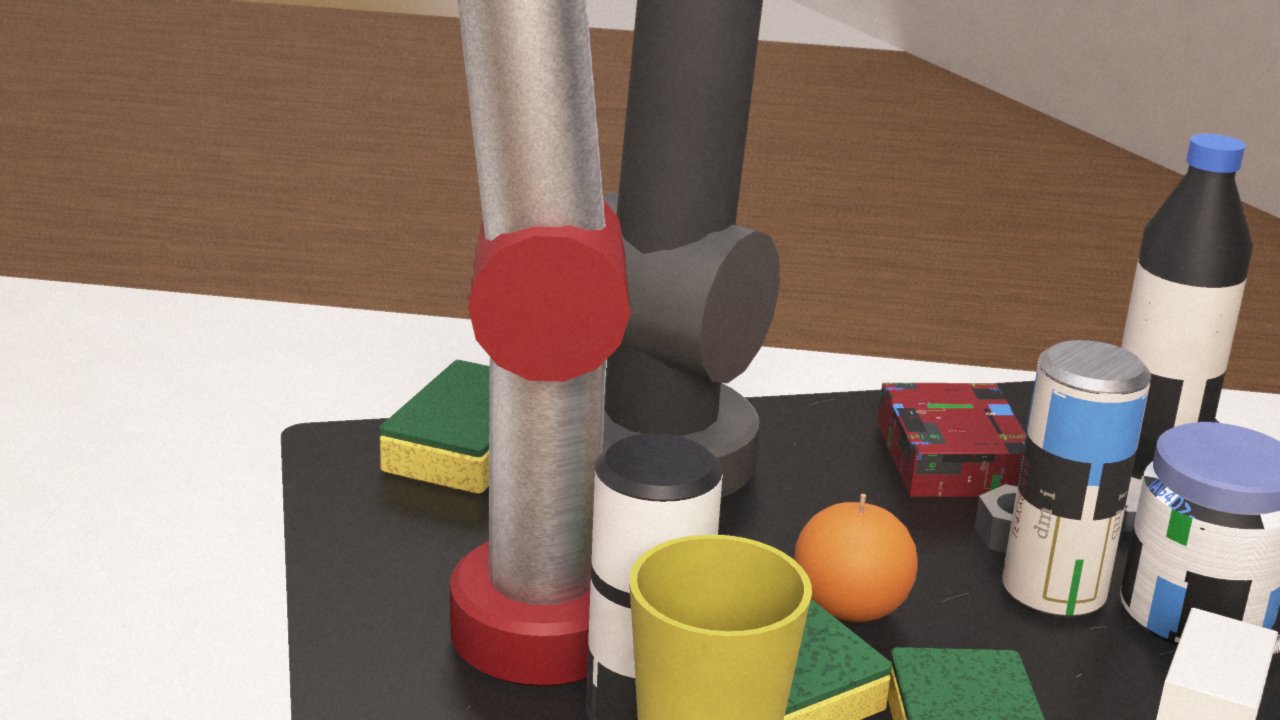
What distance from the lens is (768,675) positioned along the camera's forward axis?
62.3 cm

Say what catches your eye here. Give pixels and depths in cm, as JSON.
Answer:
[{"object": "jar", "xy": [1206, 530], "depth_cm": 77.3}, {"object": "bottle", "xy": [1190, 290], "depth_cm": 93.6}]

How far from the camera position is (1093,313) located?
11.192 feet

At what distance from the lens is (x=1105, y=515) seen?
798mm

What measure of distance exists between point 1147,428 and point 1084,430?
222mm

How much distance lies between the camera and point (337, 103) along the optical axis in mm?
4498

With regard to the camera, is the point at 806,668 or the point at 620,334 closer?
the point at 620,334

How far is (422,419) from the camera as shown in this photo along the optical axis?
0.924 meters

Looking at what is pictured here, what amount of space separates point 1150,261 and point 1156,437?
108 millimetres

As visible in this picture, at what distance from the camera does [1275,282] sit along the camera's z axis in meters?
3.615

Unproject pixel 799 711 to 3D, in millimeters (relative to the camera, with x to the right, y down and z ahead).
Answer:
(70, 154, 717)

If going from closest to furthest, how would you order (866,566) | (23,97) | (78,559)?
(866,566)
(78,559)
(23,97)

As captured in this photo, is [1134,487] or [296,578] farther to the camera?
[1134,487]

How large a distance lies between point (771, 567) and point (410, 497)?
303mm

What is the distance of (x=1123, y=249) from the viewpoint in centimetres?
375.7

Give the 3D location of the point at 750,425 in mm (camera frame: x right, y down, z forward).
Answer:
(62, 37, 925)

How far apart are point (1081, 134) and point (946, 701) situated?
4.062 m

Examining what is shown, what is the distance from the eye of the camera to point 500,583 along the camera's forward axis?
76.0cm
